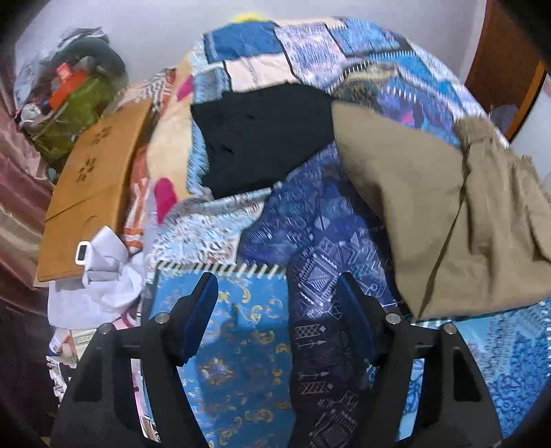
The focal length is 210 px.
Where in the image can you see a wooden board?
(93, 193)

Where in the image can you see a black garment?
[262,145]

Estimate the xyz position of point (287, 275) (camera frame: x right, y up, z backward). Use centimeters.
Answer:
(0.9, -4.3, -16.9)

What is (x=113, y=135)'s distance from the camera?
39.9 centimetres

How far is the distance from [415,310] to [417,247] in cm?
3.9

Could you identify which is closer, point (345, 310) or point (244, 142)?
point (345, 310)

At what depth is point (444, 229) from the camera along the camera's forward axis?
105mm

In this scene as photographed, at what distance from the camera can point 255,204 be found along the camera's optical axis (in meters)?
0.26

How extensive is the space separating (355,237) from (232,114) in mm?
316

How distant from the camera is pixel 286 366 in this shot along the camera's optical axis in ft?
0.47

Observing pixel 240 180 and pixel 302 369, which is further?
pixel 240 180

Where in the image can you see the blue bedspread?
(241, 345)

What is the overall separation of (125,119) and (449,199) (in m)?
0.69

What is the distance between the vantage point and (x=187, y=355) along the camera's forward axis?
6.4cm

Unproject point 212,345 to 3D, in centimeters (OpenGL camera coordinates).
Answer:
(-6.0, -11.7, -17.1)

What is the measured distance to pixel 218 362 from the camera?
0.16 m

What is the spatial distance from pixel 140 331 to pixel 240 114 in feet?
1.21

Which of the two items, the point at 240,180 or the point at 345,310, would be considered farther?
the point at 240,180

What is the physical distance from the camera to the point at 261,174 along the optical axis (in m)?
0.27

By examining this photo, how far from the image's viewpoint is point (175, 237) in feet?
0.80
